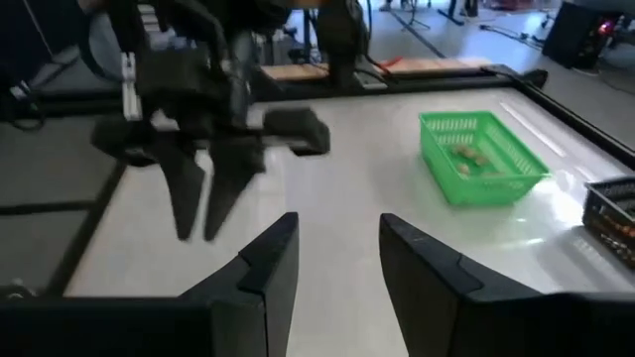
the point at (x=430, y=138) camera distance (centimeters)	43.5
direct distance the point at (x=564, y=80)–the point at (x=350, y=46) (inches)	114.5
